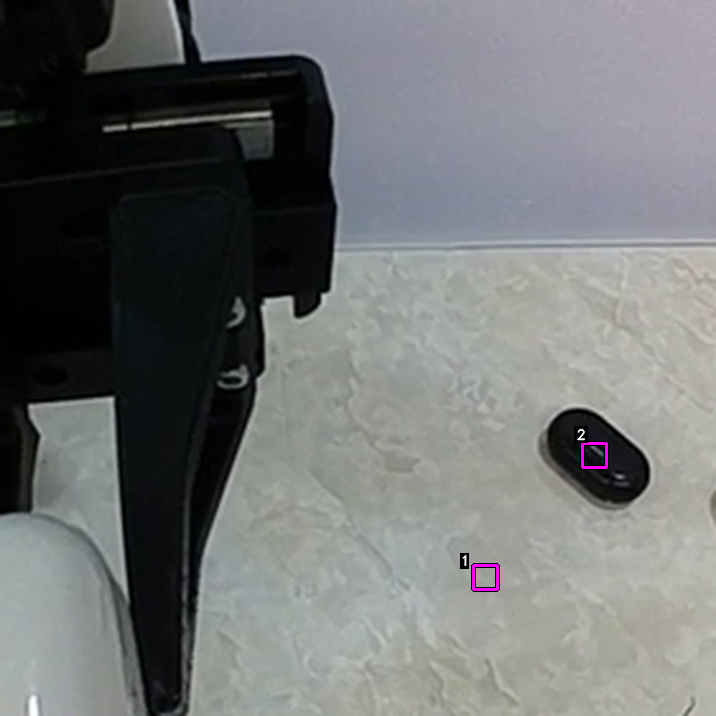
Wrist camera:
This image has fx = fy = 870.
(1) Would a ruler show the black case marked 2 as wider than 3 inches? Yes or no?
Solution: no
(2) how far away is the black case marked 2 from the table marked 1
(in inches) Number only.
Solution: 3.7
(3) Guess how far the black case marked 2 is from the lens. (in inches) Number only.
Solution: 18.1
